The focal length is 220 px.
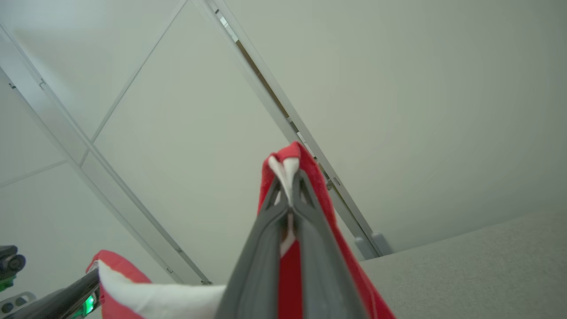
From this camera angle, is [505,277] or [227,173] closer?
[505,277]

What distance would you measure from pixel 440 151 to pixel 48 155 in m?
1.734

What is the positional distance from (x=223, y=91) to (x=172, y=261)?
105.9 centimetres

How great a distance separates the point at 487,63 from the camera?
0.516 m

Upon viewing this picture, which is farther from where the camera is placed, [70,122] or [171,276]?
[171,276]

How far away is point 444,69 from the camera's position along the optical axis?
0.551m

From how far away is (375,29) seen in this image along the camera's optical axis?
0.568 m

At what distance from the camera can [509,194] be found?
0.598 m

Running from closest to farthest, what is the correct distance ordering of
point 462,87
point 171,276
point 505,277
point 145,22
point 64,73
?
1. point 505,277
2. point 462,87
3. point 145,22
4. point 64,73
5. point 171,276

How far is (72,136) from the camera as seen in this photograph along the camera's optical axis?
1108mm

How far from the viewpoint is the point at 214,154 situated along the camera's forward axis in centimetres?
87.8

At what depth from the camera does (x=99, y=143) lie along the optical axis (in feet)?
3.513

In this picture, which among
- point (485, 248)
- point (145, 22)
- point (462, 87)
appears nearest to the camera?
point (485, 248)

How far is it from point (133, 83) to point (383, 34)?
3.026 ft

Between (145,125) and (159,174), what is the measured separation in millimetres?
236

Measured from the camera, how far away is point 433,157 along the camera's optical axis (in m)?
0.633

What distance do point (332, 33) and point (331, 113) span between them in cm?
22.3

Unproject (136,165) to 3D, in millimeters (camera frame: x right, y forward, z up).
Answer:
(-710, 1045, -32)

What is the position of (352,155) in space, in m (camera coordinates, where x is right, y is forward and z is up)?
(0.225, 0.712, 0.011)

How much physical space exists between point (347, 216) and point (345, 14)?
64.7cm

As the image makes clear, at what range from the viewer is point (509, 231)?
16.03 inches

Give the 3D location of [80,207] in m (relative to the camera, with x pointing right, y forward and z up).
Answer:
(-1.014, 1.057, -0.241)

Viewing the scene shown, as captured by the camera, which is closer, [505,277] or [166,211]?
[505,277]
